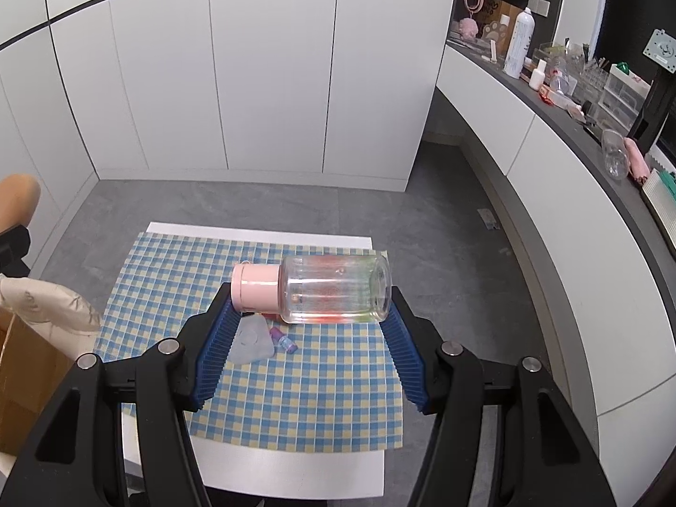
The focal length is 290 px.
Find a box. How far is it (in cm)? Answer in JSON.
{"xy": [496, 7], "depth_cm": 95.5}
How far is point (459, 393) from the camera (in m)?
0.053
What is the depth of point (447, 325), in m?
0.969
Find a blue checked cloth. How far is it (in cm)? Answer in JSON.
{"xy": [333, 396], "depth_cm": 42.1}
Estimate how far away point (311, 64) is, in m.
1.030
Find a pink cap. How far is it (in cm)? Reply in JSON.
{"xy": [254, 283], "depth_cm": 10.5}
